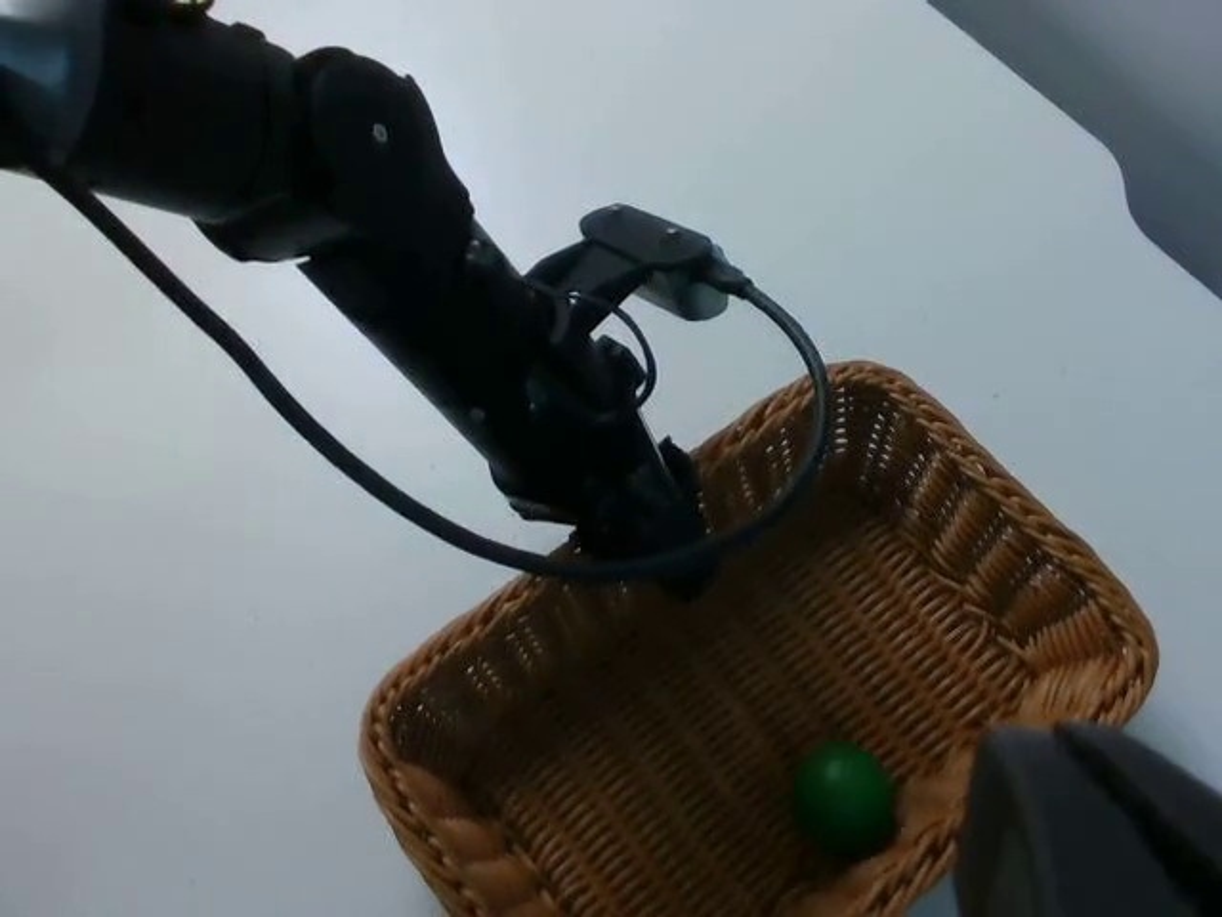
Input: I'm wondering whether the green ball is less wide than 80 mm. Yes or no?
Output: yes
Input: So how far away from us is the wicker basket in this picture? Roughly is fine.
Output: 517 mm.
